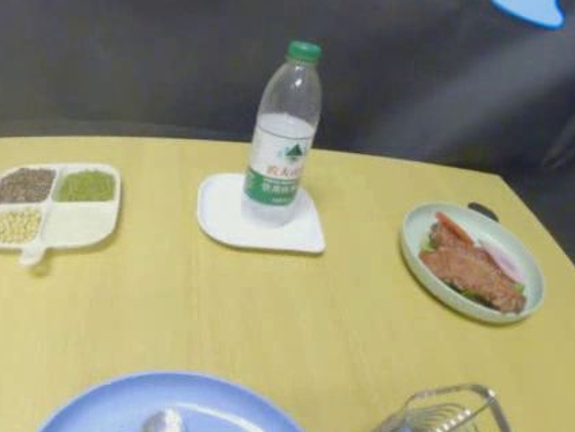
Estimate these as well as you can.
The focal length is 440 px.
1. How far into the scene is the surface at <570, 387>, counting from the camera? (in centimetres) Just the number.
41.0
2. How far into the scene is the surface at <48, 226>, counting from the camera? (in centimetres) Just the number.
42.4
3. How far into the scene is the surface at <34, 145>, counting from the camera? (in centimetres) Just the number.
59.7
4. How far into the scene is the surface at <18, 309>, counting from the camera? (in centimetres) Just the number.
34.4
